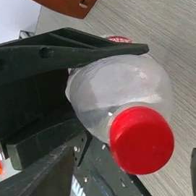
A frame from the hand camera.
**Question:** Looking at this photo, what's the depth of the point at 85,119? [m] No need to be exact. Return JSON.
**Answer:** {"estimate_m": 0.21}

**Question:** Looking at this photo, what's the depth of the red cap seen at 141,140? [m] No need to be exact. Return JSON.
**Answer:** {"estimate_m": 0.15}

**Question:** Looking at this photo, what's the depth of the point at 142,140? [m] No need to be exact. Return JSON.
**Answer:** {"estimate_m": 0.15}

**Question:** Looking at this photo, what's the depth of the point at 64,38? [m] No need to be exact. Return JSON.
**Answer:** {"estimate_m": 0.26}

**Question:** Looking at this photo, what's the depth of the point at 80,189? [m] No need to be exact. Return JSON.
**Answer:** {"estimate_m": 0.52}

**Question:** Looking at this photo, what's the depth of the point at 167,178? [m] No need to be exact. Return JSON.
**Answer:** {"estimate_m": 0.36}

